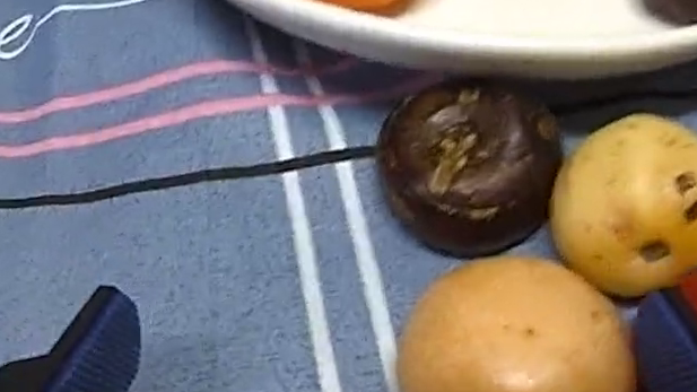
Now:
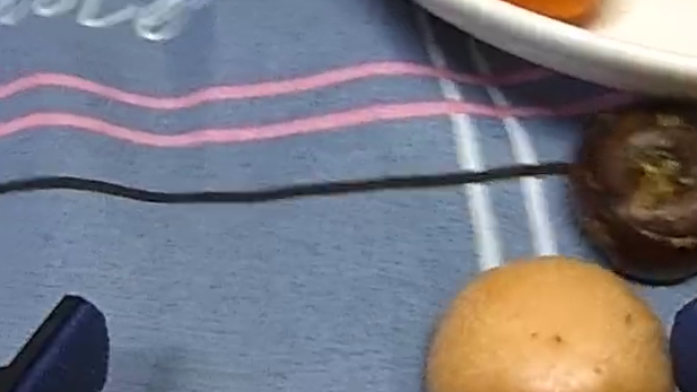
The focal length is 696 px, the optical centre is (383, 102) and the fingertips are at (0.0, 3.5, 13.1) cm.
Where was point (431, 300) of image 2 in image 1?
[250, 284]
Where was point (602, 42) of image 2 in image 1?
[405, 29]
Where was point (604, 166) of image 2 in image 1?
[403, 146]
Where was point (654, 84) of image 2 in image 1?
[464, 63]
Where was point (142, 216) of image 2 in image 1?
out of view
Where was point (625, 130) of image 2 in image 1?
[424, 110]
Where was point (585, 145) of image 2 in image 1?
[387, 127]
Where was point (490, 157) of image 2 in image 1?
[304, 145]
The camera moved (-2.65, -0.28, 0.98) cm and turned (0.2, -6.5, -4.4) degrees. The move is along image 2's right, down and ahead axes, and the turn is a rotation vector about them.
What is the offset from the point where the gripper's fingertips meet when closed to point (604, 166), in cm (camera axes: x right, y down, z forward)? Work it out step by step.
In image 1: (403, 146)
Lens distortion: small
Corrected for the turn = (403, 146) rotated by (-0.2, 6.5, 4.4) degrees = (479, 153)
Disparity in x = 479 - 604 = -125 px
Pixels from centre = 479 - 383 = 96 px
Depth = (focal length × move right - pixels from centre × move ahead) / disparity = (696 × (-2.65) - 96 × 0.98) / (-125) = (-1844.4 - 94.08) / (-125) = -1938.48 / (-125) = 15.5 cm
Right of the camera ≈ 5.1 cm
Down from the camera ≈ 1.5 cm
From the fingertips = (right, down, depth) - fingertips = (5.1, 1.5, 15.5) - (0.0, 3.5, 13.1) = (5.1, -2.0, 2.4) cm
Between the fingers? no
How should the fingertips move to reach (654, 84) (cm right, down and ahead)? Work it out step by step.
In image 1: (464, 63)
Lens distortion: too large to triangulate
Estimated depth ≈ 14.5 cm
Right of the camera ≈ 6.0 cm
Down from the camera ≈ -0.4 cm
From the fingertips = (right, down, depth) - fingertips = (6.0, -0.4, 14.5) - (0.0, 3.5, 13.1) = (6.0, -3.9, 1.4) cm
Between the fingers? no
